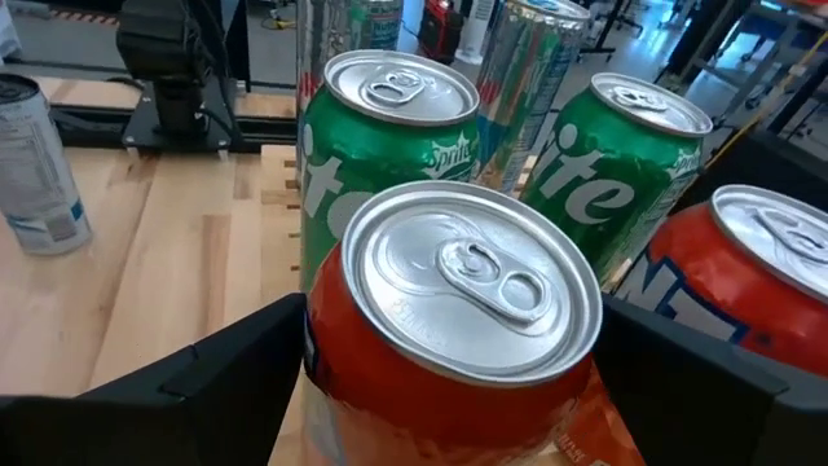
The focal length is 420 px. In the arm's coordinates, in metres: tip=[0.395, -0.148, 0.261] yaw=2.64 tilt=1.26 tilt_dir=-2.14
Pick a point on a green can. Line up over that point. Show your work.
Green can: at (382, 143)
Going straight down, the gripper lands at: (452, 307)
Error right in the image ≈ -0.024 m
Error up in the image ≈ 0.047 m
Image right, in the arm's axes = (cos(yaw), sin(yaw)) = (cos(2.64), sin(2.64)) = (-0.877, 0.481)
Image up, in the arm's axes = (-sin(yaw), cos(yaw)) = (-0.481, -0.877)
Move = error right × image right + error up × image up = -0.024 × (-0.877, 0.481) + 0.047 × (-0.481, -0.877) = (-0.002, -0.053) m
New position = tip + move = (0.395, -0.148) + (-0.002, -0.053) = (0.393, -0.201) m
Length of the move = √((-0.002)² + (-0.053)²) = 0.053 m
Already lined up (within 0.02 m)? 0.053 ≥ 0.02, so no
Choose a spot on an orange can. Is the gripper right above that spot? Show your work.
Orange can: at (452, 338)
Going straight down, the gripper lands at: (452, 307)
Error right in the image ≈ -0.007 m
Error up in the image ≈ -0.027 m
Image right, in the arm's axes = (cos(yaw), sin(yaw)) = (cos(2.64), sin(2.64)) = (-0.877, 0.481)
Image up, in the arm's axes = (-sin(yaw), cos(yaw)) = (-0.481, -0.877)
Move = error right × image right + error up × image up = -0.007 × (-0.877, 0.481) + (-0.027) × (-0.481, -0.877) = (0.019, 0.020) m
New position = tip + move = (0.395, -0.148) + (0.019, 0.020) = (0.414, -0.128) m
Length of the move = √(0.019² + 0.020²) = 0.028 m
Lined up (within 0.02 m)? 0.028 ≥ 0.02, so no
